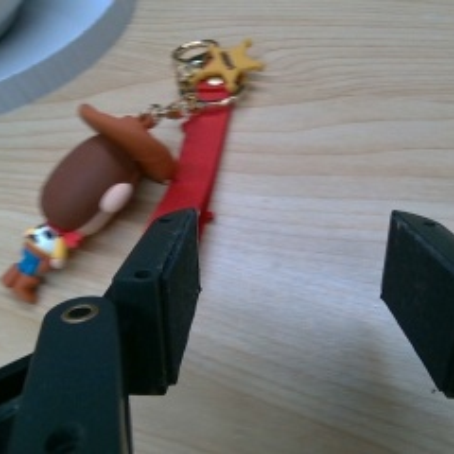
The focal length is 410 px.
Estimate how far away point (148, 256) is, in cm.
7.8
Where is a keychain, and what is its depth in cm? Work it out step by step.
Position in the image: (89, 184)
Edges: (80, 145), (206, 202)
Apparent span = √((206 - 80)² + (202 - 145)²) = 138 px
Physical span ≈ 4.6 cm
Distance from the camera = focal length × physical span / apparent span = 410 × 4.6 / 138 = 13.7 cm
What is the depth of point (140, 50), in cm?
20.8
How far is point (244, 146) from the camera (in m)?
0.166
